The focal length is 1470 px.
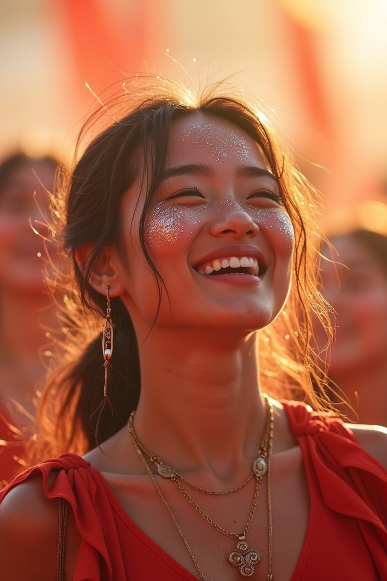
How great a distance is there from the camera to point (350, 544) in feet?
14.0

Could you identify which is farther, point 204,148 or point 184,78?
point 184,78

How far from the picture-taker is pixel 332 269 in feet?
29.0

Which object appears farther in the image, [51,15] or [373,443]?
[51,15]

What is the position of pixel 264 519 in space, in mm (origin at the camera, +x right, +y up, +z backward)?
(213, -688, -4434)

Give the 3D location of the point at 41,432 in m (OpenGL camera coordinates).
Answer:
(-0.63, -0.59, -6.12)

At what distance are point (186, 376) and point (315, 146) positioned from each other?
12.3 metres

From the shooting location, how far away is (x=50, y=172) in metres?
9.66

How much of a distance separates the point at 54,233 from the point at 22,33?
1521cm

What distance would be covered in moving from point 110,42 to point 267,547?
1287 cm

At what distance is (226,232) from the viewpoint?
4387mm

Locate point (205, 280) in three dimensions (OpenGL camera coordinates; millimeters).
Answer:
(35, 28, -4324)

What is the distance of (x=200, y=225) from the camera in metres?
4.40

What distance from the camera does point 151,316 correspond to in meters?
4.50

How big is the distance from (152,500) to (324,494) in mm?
522

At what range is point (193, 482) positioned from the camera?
455 cm

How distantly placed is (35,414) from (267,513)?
4.09 meters

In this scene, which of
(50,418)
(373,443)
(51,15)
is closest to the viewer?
(373,443)

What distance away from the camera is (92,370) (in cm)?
565

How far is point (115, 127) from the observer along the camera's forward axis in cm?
500

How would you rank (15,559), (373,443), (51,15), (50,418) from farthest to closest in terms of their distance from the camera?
(51,15)
(50,418)
(373,443)
(15,559)

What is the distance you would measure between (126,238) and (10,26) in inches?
650
